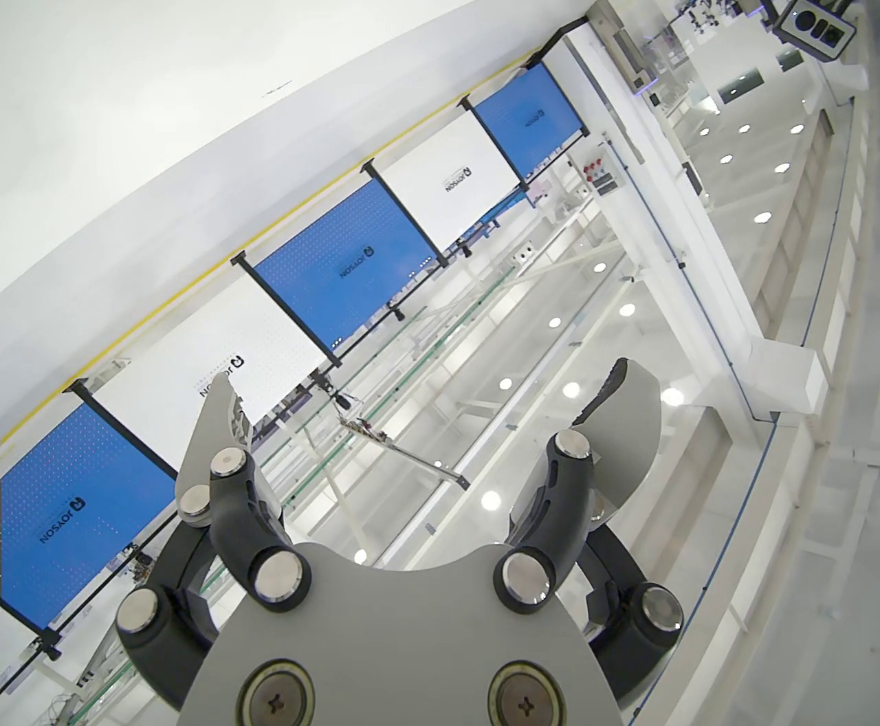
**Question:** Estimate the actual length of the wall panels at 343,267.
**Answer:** 110 cm.

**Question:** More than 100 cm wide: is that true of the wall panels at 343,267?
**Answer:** No.

